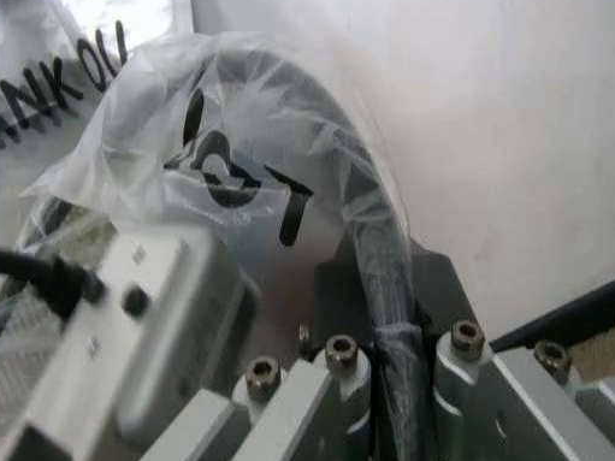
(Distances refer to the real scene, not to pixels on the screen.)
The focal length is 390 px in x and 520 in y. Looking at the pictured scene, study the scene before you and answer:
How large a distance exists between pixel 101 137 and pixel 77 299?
0.058 m

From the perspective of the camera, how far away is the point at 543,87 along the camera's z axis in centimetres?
38.4

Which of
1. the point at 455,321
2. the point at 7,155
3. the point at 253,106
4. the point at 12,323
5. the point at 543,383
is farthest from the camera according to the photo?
the point at 7,155

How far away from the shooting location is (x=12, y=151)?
321 mm

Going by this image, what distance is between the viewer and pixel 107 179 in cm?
15.2

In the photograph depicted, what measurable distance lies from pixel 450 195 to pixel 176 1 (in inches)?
11.69

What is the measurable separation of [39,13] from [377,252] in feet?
1.118

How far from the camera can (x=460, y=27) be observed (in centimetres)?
36.0

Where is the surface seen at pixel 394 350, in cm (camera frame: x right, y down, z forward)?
(2.2, 2.3, 9.5)

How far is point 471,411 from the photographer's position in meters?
0.086

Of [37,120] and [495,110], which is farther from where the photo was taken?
[495,110]

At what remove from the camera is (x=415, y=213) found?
42.1 centimetres

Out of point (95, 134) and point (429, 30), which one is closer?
point (95, 134)

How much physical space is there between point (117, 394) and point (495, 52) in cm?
39.1

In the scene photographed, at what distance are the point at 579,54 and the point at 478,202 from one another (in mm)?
145

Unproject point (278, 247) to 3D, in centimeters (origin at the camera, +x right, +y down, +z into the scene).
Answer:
(-1.0, 0.4, 13.5)

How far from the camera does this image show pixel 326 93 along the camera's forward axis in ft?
0.400

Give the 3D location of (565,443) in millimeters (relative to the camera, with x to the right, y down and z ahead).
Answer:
(42, 26, 60)

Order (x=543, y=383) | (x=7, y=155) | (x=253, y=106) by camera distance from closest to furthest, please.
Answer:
(x=543, y=383)
(x=253, y=106)
(x=7, y=155)

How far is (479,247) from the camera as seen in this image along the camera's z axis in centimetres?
44.0

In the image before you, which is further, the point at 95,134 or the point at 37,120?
the point at 37,120

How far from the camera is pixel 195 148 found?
0.453ft

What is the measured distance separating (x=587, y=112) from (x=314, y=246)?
406mm
